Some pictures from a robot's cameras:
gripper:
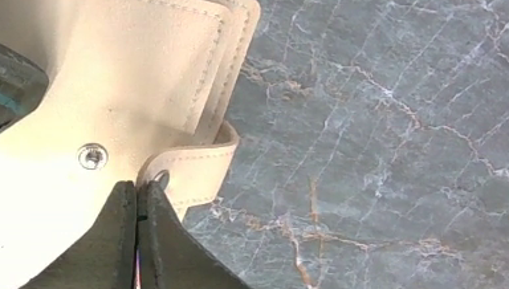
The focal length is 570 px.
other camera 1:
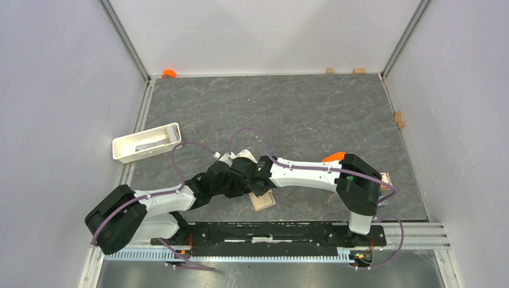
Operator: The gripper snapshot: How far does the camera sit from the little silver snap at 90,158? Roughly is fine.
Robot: Roughly 16 cm.
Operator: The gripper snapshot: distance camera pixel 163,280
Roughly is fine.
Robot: Roughly 8 cm.
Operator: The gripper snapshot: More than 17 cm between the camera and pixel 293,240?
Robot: Yep.
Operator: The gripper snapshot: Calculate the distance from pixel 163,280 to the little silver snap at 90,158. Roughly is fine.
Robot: Roughly 8 cm.
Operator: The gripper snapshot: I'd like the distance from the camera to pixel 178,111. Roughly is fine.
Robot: Roughly 16 cm.
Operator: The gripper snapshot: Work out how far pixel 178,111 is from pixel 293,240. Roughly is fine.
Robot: Roughly 9 cm.
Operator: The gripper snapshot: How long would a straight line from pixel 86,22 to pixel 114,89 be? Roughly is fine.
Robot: Roughly 2 cm.
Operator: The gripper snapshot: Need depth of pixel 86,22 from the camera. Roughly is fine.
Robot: Roughly 14 cm.
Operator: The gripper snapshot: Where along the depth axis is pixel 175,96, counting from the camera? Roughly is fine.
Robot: Roughly 16 cm.
